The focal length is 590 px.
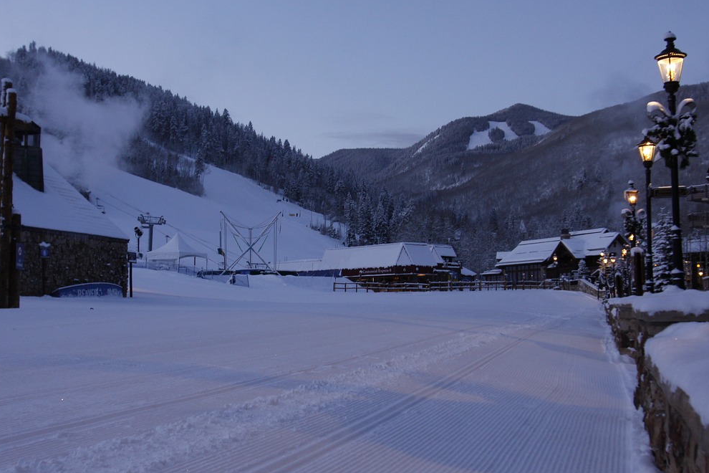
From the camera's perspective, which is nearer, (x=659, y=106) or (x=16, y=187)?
(x=659, y=106)

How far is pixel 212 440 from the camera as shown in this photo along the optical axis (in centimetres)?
456

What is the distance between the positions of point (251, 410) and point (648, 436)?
3653mm

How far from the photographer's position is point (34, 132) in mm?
29492

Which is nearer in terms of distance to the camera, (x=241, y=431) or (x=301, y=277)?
(x=241, y=431)

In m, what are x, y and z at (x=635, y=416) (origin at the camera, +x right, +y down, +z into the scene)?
(3.02, 1.93, 6.05)

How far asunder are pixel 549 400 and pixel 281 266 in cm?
7363

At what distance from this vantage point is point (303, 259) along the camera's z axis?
7935cm

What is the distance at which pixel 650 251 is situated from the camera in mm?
16572

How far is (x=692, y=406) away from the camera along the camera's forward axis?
2.56 metres

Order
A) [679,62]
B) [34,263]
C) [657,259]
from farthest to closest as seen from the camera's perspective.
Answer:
[657,259] → [34,263] → [679,62]

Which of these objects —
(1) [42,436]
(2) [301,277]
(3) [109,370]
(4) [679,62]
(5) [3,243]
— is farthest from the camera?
(2) [301,277]

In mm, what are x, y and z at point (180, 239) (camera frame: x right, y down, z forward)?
(-16172, 337, 55774)

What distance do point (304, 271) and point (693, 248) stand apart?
4367 cm

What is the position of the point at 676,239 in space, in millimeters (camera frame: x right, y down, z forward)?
(6346, 49, 11162)

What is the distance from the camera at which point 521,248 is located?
247 ft

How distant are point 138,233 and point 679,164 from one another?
54.8 metres

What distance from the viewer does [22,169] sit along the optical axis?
2995cm

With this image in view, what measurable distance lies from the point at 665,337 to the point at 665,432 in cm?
104

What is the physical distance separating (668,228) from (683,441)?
4729 centimetres

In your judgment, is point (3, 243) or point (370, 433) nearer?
point (370, 433)

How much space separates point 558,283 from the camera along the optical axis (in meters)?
60.6

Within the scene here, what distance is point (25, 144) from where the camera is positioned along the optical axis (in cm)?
3043
